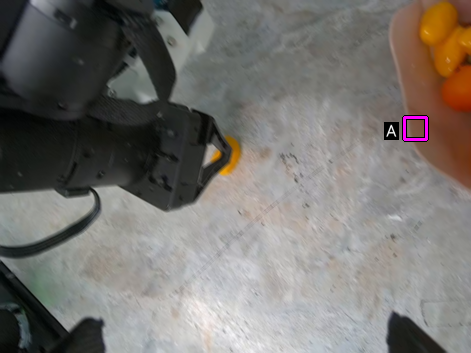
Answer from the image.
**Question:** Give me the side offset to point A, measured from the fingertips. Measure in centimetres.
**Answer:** 13cm right.

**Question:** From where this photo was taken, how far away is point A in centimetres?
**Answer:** 24cm.

